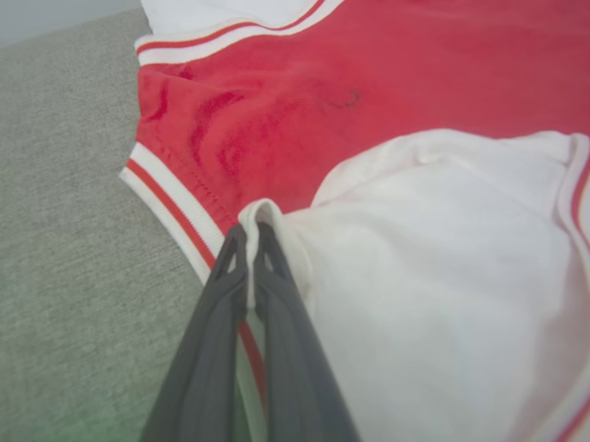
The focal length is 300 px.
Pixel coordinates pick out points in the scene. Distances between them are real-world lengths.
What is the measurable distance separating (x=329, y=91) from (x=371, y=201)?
6.3 centimetres

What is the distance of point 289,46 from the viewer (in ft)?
0.52

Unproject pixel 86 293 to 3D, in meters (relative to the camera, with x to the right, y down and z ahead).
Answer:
(-0.070, 0.025, 0.094)

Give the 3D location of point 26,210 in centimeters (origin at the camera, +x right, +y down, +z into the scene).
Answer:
(-10.7, -0.4, 10.7)

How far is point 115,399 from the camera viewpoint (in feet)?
0.27

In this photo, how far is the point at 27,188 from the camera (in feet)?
0.37

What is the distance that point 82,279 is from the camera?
0.316ft

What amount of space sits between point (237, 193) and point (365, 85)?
3.48 inches

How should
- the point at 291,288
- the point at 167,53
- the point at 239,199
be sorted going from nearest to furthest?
the point at 291,288
the point at 239,199
the point at 167,53

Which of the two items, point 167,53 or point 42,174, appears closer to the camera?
point 42,174

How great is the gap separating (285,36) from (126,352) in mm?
168

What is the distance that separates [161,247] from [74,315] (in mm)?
35

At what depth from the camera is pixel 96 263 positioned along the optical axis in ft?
0.33

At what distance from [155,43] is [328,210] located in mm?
124

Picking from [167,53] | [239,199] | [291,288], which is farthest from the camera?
[167,53]

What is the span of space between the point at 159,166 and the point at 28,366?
79 mm

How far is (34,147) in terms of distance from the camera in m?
0.12

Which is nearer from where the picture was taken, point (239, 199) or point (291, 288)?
point (291, 288)

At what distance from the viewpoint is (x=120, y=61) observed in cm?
16.1

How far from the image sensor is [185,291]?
3.84 inches

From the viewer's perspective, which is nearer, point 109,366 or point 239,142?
point 109,366

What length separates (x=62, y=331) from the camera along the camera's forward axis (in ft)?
0.29

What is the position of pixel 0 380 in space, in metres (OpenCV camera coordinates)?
(-0.089, 0.049, 0.080)
